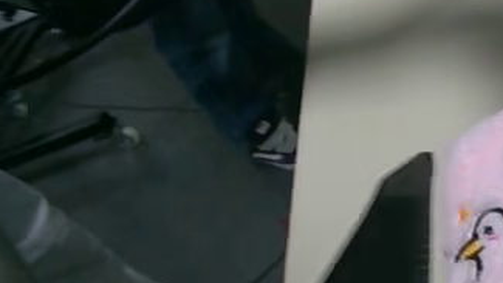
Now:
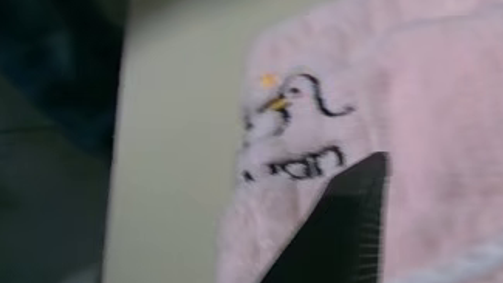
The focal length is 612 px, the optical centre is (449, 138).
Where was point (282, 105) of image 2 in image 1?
[476, 251]
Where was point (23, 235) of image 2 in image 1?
[171, 211]
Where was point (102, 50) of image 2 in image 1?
[255, 50]
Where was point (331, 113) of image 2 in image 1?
out of view
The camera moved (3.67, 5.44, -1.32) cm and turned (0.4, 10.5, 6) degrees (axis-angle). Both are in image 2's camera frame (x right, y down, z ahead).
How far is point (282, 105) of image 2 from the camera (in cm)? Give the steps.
In image 1: (476, 251)
Lens distortion: small
Without the rotation = (476, 251) rotated by (-0.4, -10.5, -6) degrees = (376, 259)
Disparity in y = 259 − 105 = 154 px
Pixels from centre = 259 − 138 = 121 px
Depth = (focal length × move down − pixels from centre × move ahead) ÷ disparity = (612 × 5.44 − 121 × (-1.32)) ÷ 154 = (3329.28 − (-159.72)) ÷ 154 = 3489 ÷ 154 = 22.7 cm
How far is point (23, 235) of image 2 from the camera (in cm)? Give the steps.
In image 1: (171, 211)
Lens distortion: too large to triangulate
Depth ≈ 137.2 cm
